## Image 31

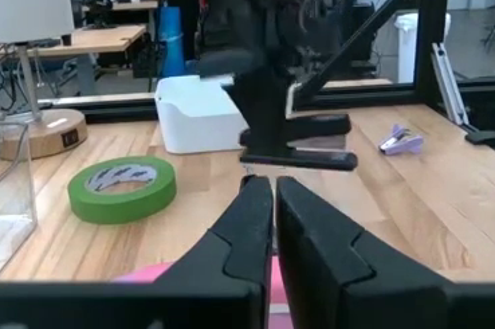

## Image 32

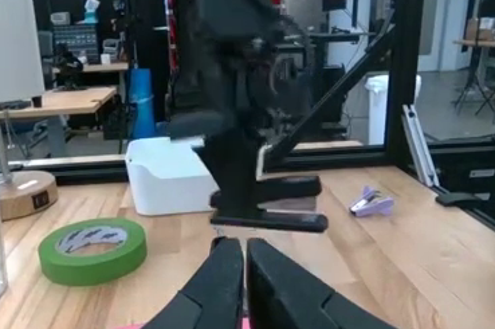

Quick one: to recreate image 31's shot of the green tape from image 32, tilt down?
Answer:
yes
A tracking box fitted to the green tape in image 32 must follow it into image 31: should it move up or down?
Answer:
up
